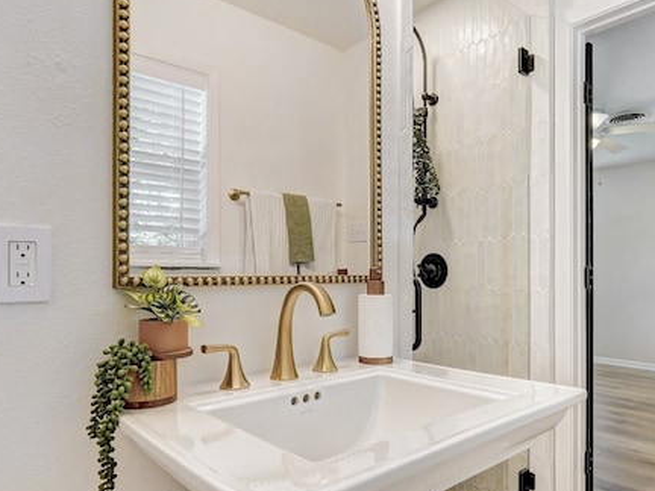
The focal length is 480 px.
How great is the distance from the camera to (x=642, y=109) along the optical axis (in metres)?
3.87

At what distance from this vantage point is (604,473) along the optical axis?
102 inches

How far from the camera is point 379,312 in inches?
49.4

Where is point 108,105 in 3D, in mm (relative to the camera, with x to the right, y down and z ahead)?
(-415, -266, 975)

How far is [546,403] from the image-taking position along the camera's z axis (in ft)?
2.85

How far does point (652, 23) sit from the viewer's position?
2633 millimetres

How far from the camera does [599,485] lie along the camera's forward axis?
96.2 inches

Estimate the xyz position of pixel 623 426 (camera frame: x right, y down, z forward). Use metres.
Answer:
(2.24, 1.37, 3.41)

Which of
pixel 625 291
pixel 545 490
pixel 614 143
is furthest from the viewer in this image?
pixel 625 291

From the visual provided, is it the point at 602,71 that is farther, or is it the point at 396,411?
the point at 602,71

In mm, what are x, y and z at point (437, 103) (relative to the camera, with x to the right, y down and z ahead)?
(454, -577, 1968)

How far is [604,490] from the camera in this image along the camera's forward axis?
2.38 meters

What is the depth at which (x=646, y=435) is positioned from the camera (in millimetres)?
3189

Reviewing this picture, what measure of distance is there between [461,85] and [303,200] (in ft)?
3.47

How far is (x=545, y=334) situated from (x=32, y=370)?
66.1 inches

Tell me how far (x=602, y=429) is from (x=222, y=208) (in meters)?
3.48

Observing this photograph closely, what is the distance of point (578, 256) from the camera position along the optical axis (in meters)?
1.82

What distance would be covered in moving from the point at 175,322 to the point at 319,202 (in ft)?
1.78

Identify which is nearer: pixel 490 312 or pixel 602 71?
pixel 490 312

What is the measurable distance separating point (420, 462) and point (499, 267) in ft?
4.79

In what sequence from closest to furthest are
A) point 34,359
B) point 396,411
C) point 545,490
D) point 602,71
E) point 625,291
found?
point 34,359, point 396,411, point 545,490, point 602,71, point 625,291

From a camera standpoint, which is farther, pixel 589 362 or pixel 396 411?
pixel 589 362

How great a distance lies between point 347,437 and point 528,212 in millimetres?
1252
